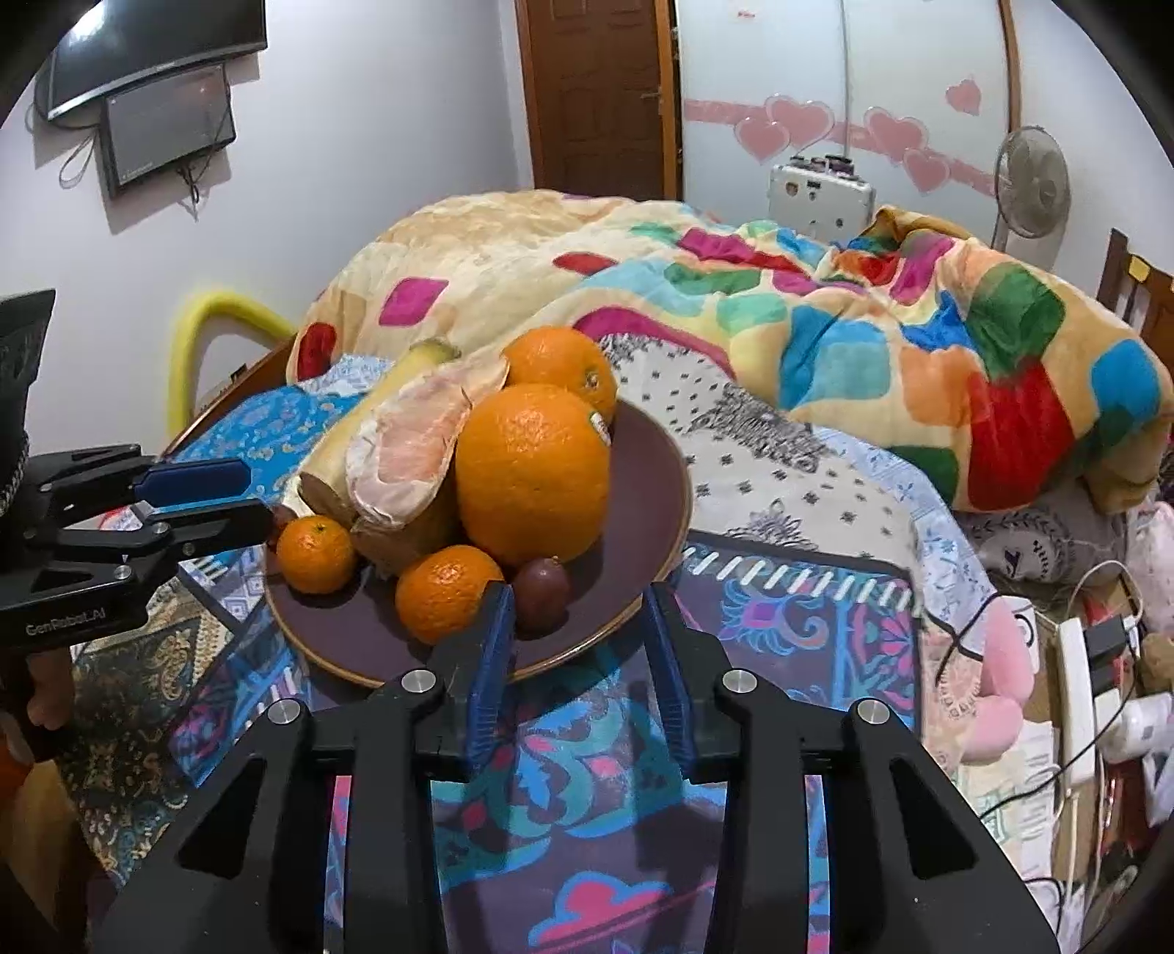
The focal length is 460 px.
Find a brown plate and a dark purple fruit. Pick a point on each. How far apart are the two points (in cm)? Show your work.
Brown plate: pixel (352, 630), depth ≈ 14.9 cm
Dark purple fruit: pixel (540, 584), depth ≈ 13.9 cm
Difference across the image ≈ 7.6 cm
Depth difference = 14.9 - 13.9 = 1.0 cm
Straight-line distance = √(difference across the image² + depth difference²) = √(7.6² + 1.0²) = 7.7 cm
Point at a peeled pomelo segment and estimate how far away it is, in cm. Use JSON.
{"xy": [401, 452], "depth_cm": 14.4}
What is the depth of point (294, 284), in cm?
117.1
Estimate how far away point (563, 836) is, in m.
0.10
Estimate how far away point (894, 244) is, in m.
0.66
